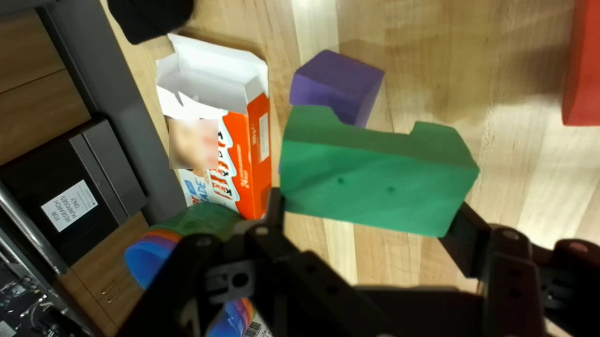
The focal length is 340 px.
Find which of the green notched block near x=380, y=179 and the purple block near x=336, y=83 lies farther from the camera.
the purple block
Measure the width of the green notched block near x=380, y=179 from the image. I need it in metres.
about 0.040 metres
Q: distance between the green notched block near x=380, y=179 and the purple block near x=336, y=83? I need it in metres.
about 0.057 metres
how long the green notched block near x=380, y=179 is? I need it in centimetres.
about 7.4 centimetres
